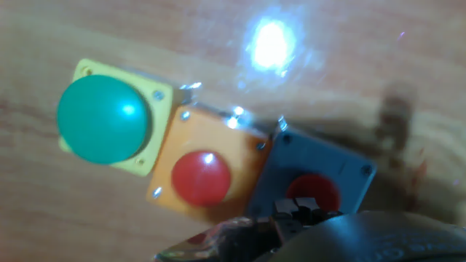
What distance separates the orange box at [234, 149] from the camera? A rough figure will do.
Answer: The camera is 24 cm from the orange box at [234, 149].
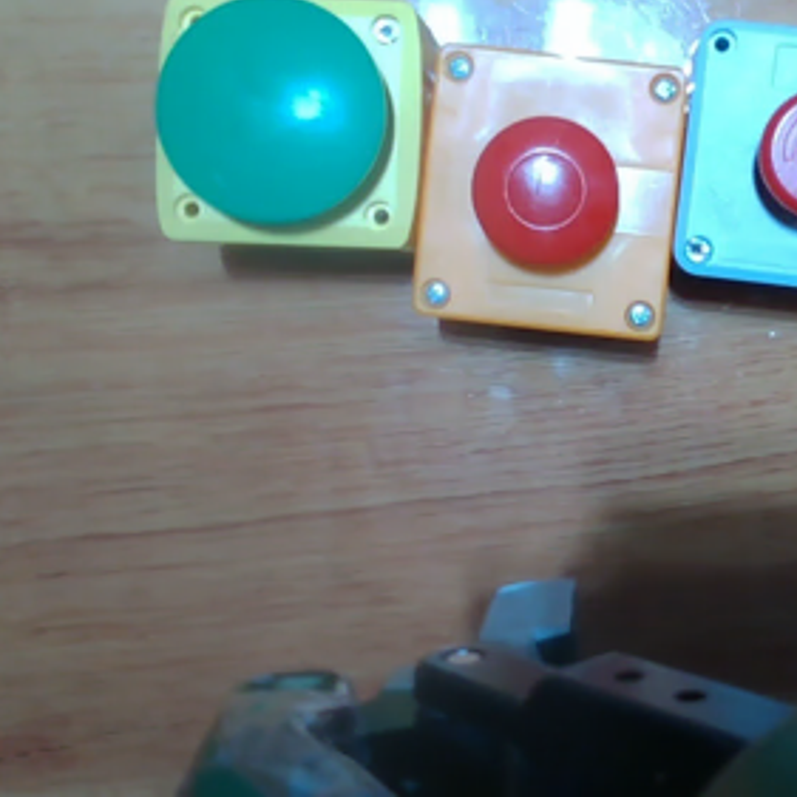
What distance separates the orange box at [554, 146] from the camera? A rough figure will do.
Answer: The camera is 34 cm from the orange box at [554, 146].
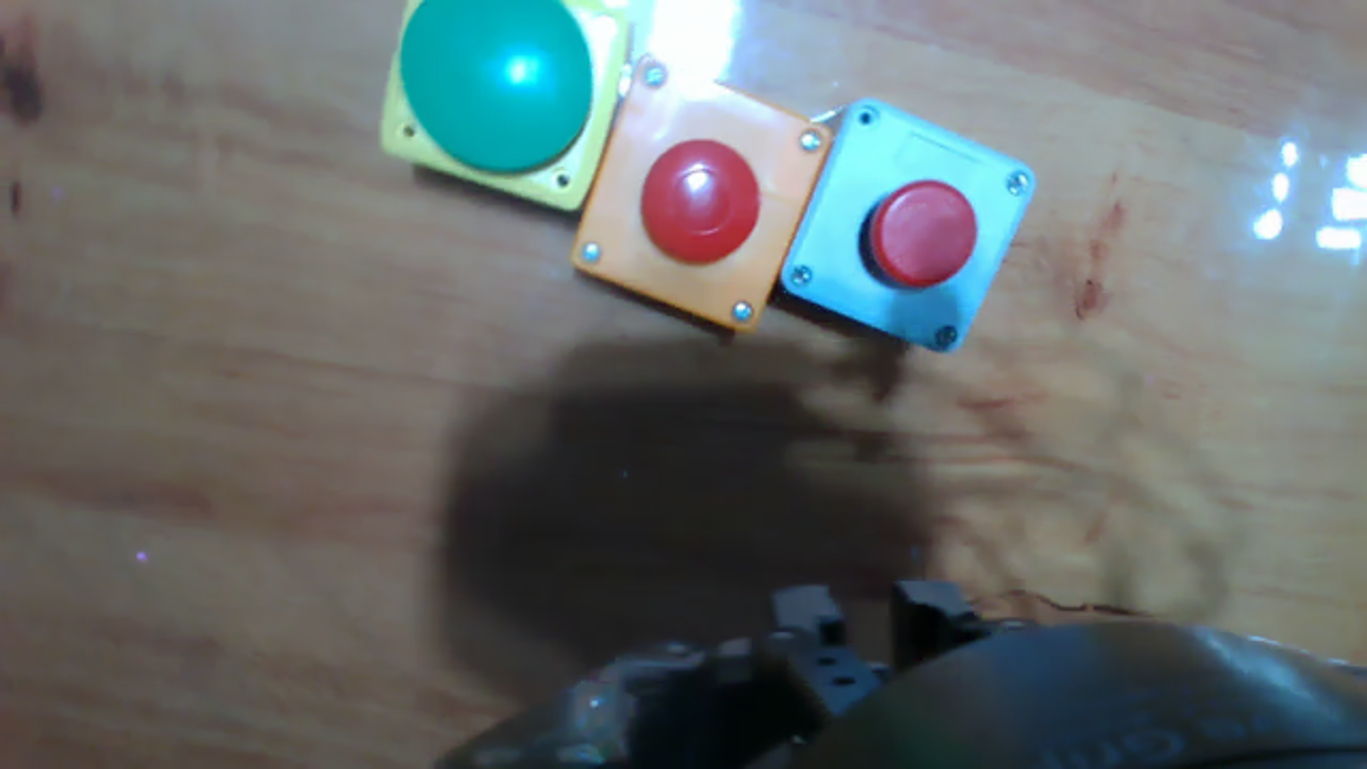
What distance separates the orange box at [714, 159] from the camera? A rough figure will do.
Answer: The camera is 32 cm from the orange box at [714, 159].
